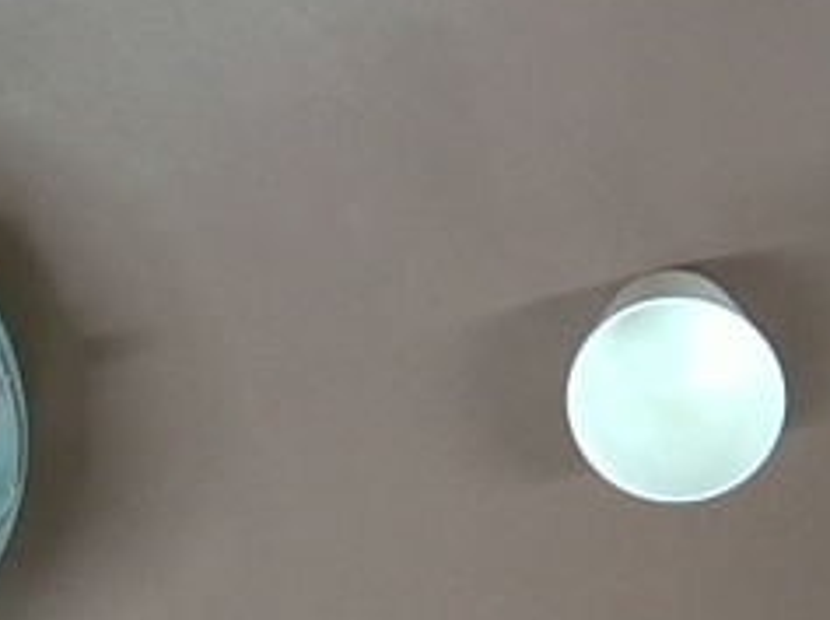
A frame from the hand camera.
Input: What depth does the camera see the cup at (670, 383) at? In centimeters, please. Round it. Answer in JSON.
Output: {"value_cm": 48}
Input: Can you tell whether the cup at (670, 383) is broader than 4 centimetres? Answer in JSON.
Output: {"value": true}
